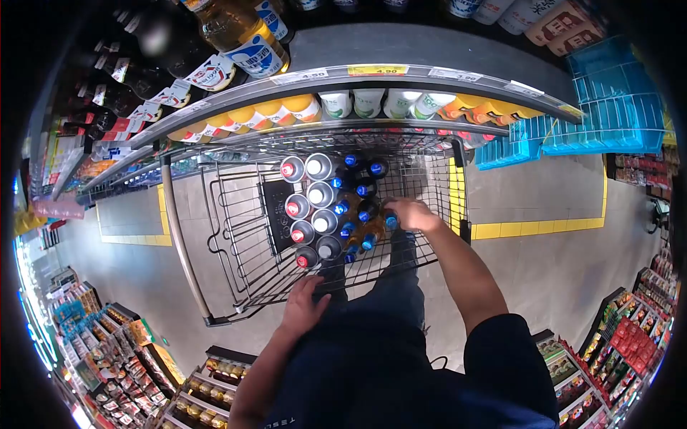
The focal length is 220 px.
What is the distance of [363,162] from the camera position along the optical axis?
69.4 cm

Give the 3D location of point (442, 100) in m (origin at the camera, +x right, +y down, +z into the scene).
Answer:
(0.231, -0.312, 0.455)

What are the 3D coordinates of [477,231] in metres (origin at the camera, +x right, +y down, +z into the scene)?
(0.826, 0.045, 1.272)

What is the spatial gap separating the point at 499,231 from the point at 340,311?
1.283 meters

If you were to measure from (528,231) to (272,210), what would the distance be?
1676 mm

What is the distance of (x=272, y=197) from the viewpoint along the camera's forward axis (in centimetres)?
64.6

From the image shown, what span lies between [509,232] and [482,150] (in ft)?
2.368

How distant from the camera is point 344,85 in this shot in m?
0.331

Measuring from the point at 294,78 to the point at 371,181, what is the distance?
1.232ft

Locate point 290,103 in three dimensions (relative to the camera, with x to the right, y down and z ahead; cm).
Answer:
(-15.6, -31.3, 49.1)

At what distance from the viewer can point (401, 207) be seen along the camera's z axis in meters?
0.531

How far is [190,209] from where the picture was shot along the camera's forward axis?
1323 millimetres

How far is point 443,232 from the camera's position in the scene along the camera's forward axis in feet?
1.410

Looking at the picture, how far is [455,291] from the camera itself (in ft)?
1.210

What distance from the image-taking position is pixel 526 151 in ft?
1.859

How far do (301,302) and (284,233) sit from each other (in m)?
0.304

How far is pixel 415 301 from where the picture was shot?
1.740ft
